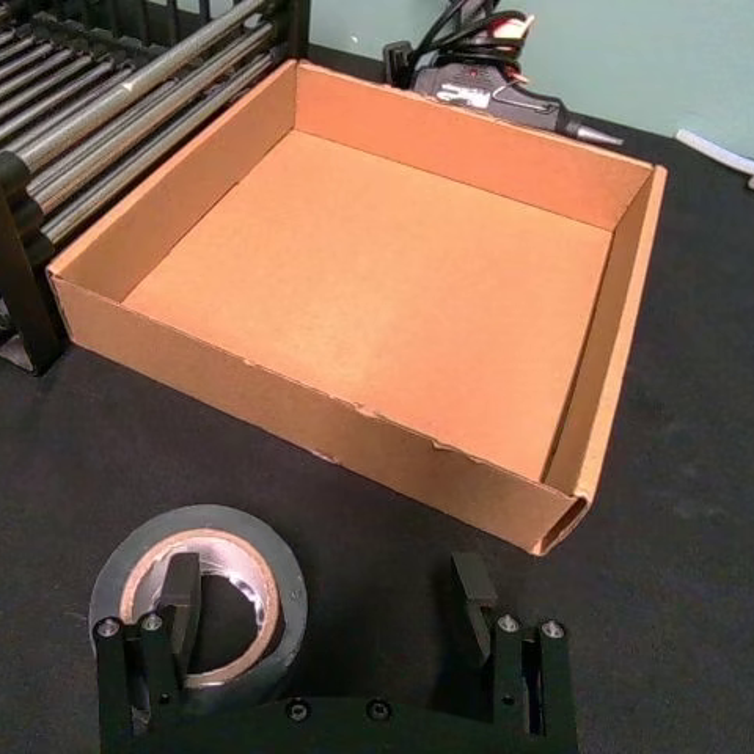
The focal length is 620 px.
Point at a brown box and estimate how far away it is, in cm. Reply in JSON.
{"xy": [388, 275], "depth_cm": 28.9}
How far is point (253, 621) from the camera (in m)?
0.190
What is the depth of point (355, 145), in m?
0.353
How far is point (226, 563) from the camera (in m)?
0.192
